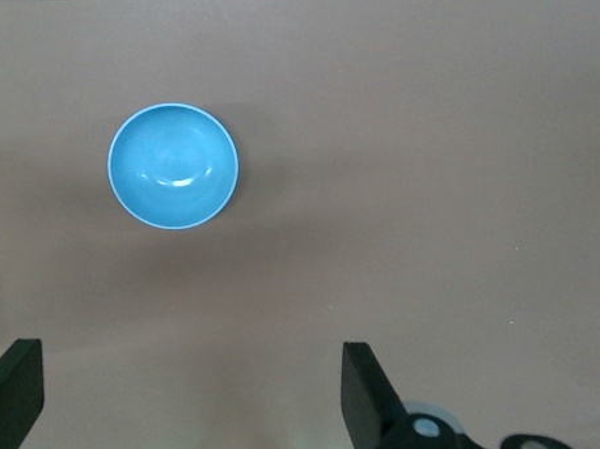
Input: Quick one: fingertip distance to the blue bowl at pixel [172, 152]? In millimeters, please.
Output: 415
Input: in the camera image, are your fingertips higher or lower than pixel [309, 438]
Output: higher
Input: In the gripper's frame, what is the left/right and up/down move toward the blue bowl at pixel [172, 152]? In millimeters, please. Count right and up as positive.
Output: [-51, 36]
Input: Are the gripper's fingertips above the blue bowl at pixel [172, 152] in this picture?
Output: no
